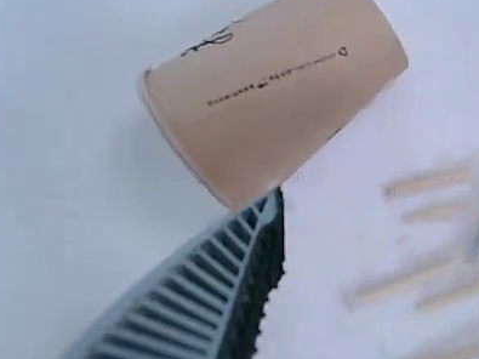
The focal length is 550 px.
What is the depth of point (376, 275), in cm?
23.8
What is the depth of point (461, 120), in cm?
23.3
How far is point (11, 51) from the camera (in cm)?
27.6
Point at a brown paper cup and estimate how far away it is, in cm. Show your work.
Location: (275, 80)
Opposite edges: (175, 149), (390, 23)
Apparent span = sqrt((390 - 175)**2 + (149 - 23)**2) = 249 px
Actual span ~ 8.6 cm
Depth = focal length * actual span / apparent span = 550 * 8.6 / 249 = 19.0 cm
